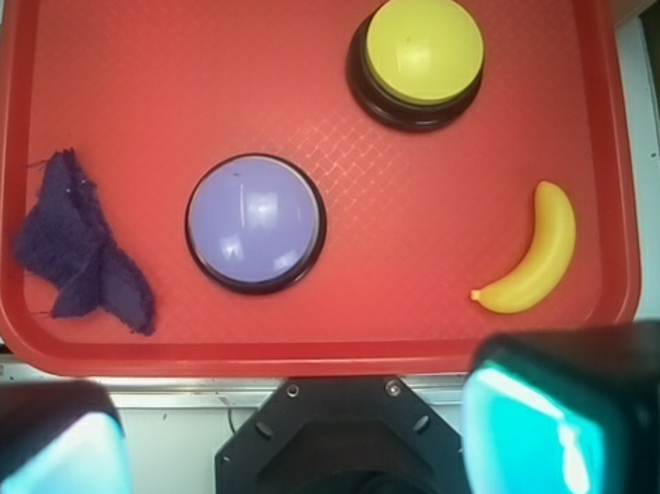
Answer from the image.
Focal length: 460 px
Question: distance from the purple button located at (254, 217) to the yellow-topped button located at (422, 49)?
a. 65 millimeters b. 139 millimeters
Answer: b. 139 millimeters

Question: Hey, how wide's the purple button located at (254, 217)?
a. 16 millimeters b. 27 millimeters c. 77 millimeters d. 46 millimeters
Answer: c. 77 millimeters

Question: Which one is more in the foreground, the red tray located at (157, 25) or the purple button located at (254, 217)?
a. the red tray b. the purple button
Answer: b. the purple button

Question: Depth estimate for the toy banana located at (533, 252), please.
a. 156 millimeters b. 288 millimeters
Answer: b. 288 millimeters

